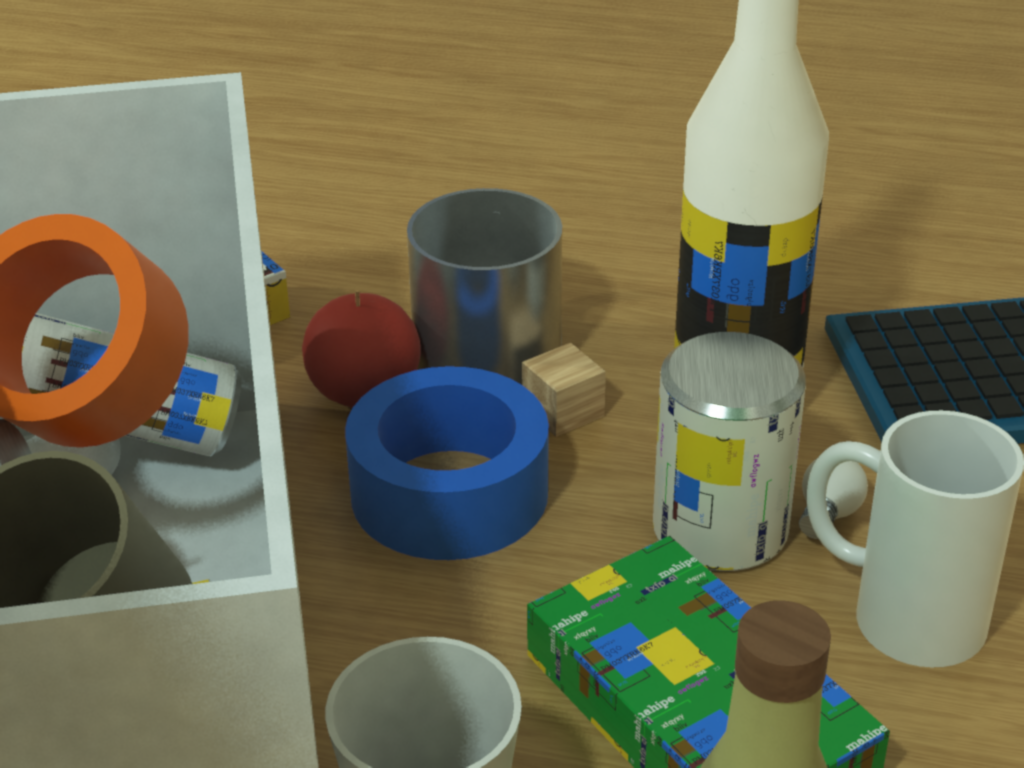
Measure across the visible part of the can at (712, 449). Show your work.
Real span: about 7.2 cm
Endpoints: (657, 443), (796, 459)
Apparent span = sqrt((796 - 657)^2 + (459 - 443)^2) = 140 px
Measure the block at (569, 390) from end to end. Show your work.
Real span: about 4.8 cm
Endpoints: (552, 350), (584, 424)
Apparent span = sqrt((584 - 552)^2 + (424 - 350)^2) = 81 px
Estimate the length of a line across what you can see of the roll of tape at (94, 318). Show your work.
Real span: about 10.7 cm
Endpoints: (94, 220), (94, 445)
Apparent span = 445 - 220 = 225 px
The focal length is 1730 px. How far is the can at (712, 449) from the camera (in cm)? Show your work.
Distance from the camera = focal length * real span / apparent span = 1730 * 7.2 / 140 = 89.0 cm
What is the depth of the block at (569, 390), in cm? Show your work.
Distance from the camera = focal length * real span / apparent span = 1730 * 4.8 / 81 = 102.5 cm
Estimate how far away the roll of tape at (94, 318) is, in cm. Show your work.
Distance from the camera = focal length * real span / apparent span = 1730 * 10.7 / 225 = 82.3 cm
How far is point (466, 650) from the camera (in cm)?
74.7
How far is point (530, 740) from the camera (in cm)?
83.1
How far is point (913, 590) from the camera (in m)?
0.841
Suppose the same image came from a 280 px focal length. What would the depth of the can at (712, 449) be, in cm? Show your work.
Distance from the camera = focal length * real span / apparent span = 280 * 7.2 / 140 = 14.4 cm
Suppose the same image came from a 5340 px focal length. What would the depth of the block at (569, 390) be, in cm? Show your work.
Distance from the camera = focal length * real span / apparent span = 5340 * 4.8 / 81 = 316.4 cm
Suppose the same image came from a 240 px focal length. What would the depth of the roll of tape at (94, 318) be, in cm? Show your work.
Distance from the camera = focal length * real span / apparent span = 240 * 10.7 / 225 = 11.4 cm
